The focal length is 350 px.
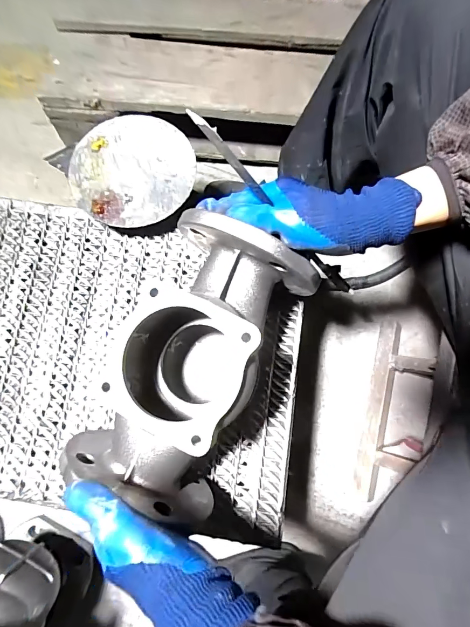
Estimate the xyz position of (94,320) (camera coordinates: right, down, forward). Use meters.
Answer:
(-0.190, 0.010, 0.469)

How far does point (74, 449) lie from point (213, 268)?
8.73 inches

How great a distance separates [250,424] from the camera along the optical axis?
0.44 metres

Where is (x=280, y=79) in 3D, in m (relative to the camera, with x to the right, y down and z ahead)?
(0.079, -0.412, 0.613)

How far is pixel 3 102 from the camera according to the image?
0.73 meters

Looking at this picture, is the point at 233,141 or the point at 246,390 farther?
the point at 233,141

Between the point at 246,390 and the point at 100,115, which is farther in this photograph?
the point at 100,115

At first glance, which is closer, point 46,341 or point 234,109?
point 46,341

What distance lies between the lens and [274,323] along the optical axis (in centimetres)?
47.1

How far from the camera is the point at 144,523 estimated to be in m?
0.25

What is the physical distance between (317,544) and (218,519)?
28.0 cm

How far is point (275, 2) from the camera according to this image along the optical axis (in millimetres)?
675

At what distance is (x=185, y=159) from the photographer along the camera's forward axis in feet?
1.54

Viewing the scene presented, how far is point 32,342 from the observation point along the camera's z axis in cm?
46.4

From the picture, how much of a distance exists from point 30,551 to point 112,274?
0.39 meters

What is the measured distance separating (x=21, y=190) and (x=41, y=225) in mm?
351

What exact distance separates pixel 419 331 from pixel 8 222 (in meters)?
0.72

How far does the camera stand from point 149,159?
46.8 centimetres

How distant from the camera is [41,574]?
17.65 inches

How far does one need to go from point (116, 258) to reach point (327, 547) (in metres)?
0.58

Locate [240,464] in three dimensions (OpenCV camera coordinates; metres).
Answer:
(0.007, 0.186, 0.431)

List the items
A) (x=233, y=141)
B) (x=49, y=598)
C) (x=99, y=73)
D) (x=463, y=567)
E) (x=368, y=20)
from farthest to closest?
(x=233, y=141), (x=99, y=73), (x=49, y=598), (x=368, y=20), (x=463, y=567)

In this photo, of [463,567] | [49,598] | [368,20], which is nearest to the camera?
[463,567]
